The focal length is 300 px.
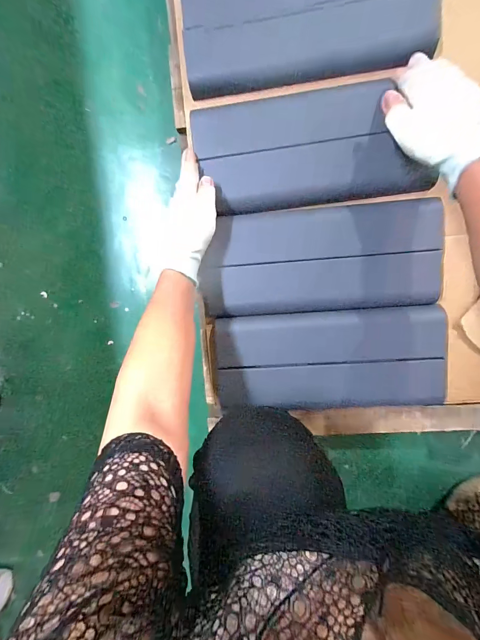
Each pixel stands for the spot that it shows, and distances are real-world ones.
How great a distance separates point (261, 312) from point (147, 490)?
278 millimetres

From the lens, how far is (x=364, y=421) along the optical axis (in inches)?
18.66

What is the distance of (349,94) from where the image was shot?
1.294 ft

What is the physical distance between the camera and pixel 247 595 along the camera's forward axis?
0.177 m

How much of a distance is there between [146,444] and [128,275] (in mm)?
455

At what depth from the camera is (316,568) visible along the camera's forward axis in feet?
0.658

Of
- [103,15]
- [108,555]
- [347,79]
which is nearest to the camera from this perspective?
[108,555]

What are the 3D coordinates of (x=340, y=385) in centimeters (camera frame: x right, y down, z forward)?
(15.6, 10.1, 46.4)

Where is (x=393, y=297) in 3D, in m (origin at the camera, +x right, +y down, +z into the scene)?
(0.216, -0.031, 0.419)

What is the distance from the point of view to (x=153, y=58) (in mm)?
543

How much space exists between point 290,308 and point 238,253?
0.110 meters

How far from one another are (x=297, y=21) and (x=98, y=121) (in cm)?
39.0

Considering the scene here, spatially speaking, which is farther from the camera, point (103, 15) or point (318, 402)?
point (103, 15)

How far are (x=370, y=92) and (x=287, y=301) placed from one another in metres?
0.288

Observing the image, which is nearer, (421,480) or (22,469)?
(421,480)

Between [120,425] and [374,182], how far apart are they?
0.440 m

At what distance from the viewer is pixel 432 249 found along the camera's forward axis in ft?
1.306

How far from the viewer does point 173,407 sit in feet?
1.030

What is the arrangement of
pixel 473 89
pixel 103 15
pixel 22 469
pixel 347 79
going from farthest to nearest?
1. pixel 22 469
2. pixel 103 15
3. pixel 347 79
4. pixel 473 89

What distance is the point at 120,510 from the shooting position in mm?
200

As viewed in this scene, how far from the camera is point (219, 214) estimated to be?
41.7 cm

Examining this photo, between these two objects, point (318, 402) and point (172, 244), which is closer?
point (172, 244)

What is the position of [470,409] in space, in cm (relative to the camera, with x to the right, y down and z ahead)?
(35.1, 13.6, 45.4)
